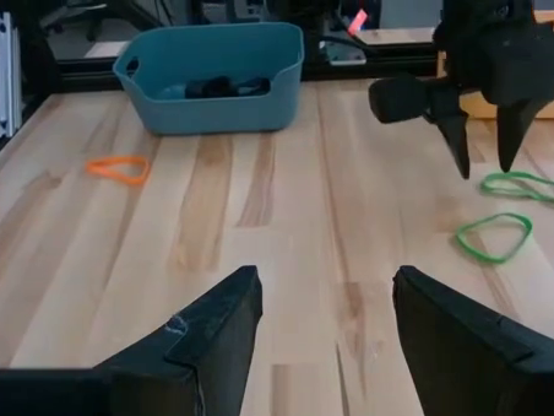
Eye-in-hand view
<question>Would you say the teal basket near 177,55 is wider than 8.1 centimeters?
(A) No
(B) Yes</question>
<answer>B</answer>
<question>Please tell me the depth of the teal basket near 177,55 as seen from the camera.
(A) 185.4 centimeters
(B) 79.0 centimeters
(C) 51.6 centimeters
(D) 121.0 centimeters</question>
<answer>C</answer>
